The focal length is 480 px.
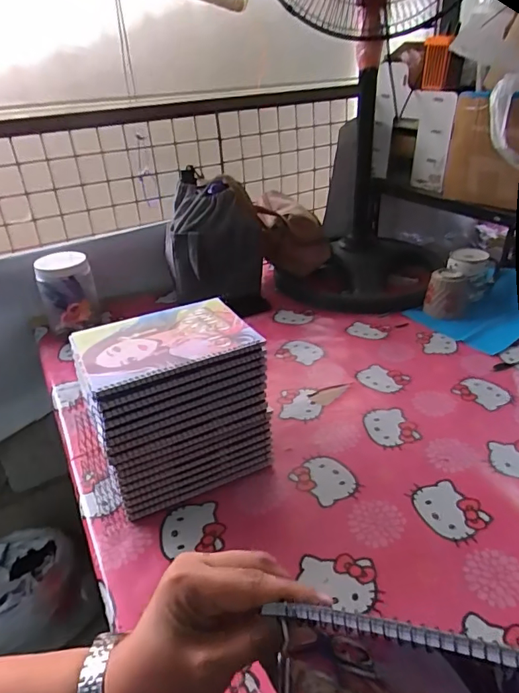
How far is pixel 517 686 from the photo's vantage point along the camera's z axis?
8.79 inches

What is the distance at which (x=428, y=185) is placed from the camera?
1.153 metres

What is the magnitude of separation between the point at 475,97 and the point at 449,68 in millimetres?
152

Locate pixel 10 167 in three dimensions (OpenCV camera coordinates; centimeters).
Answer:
(-48.0, -34.5, 93.5)

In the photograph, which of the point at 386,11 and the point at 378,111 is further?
the point at 378,111

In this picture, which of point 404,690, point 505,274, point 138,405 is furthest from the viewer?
point 505,274

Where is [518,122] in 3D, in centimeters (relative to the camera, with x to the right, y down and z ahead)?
(45.9, -39.5, 85.7)

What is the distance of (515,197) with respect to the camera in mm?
967

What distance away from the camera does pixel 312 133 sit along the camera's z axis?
1.230 m

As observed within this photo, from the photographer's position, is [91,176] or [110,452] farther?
[91,176]

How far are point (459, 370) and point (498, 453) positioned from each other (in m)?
0.189

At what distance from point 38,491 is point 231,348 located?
0.865 metres

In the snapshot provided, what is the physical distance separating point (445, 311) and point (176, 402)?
629 mm

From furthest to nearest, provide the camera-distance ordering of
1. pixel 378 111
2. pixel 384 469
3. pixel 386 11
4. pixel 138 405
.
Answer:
pixel 378 111
pixel 386 11
pixel 384 469
pixel 138 405

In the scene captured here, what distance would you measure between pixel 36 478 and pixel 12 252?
0.544 m

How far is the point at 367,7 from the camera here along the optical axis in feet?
2.832

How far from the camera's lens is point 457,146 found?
1.058 meters

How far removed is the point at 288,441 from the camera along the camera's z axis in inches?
26.84

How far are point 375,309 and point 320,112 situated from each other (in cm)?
57.1

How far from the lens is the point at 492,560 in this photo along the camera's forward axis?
1.665ft

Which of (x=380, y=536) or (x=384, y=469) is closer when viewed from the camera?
(x=380, y=536)

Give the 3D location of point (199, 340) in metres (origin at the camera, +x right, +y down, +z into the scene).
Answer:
(-0.072, -0.007, 0.579)

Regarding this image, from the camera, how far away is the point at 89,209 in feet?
3.418
